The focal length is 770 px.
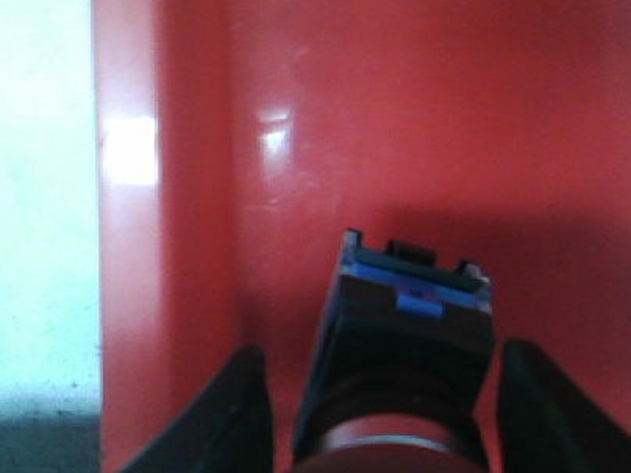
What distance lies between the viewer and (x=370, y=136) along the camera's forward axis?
0.595 feet

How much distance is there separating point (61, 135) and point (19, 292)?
1.52 inches

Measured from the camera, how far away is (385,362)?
0.364ft

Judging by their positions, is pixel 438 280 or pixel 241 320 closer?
pixel 438 280

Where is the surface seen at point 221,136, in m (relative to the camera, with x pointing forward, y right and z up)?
(0.175, -0.021, 0.023)

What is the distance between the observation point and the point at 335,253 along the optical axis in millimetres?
186

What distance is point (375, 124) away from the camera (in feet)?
0.593

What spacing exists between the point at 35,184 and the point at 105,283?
1.69 inches

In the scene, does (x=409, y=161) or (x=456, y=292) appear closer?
(x=456, y=292)

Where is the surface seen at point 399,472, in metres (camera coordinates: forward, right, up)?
(0.082, 0.009, -0.025)

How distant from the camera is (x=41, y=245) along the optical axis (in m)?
0.188

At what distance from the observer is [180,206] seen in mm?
161

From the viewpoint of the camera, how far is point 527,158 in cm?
18.3

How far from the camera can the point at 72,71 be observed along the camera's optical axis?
18.1 centimetres

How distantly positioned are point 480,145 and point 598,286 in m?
0.047

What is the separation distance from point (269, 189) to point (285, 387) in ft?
0.159

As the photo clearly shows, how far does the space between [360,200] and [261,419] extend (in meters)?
0.089

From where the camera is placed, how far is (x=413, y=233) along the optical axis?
0.609 ft

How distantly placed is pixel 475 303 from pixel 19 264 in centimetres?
11.6

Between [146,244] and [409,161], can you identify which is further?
[409,161]

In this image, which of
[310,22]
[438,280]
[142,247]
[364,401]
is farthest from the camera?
[310,22]

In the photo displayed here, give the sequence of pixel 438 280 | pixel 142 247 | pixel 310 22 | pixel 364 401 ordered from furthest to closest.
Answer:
pixel 310 22
pixel 142 247
pixel 438 280
pixel 364 401

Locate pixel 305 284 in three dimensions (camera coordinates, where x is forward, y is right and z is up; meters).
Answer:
(0.187, -0.002, -0.012)
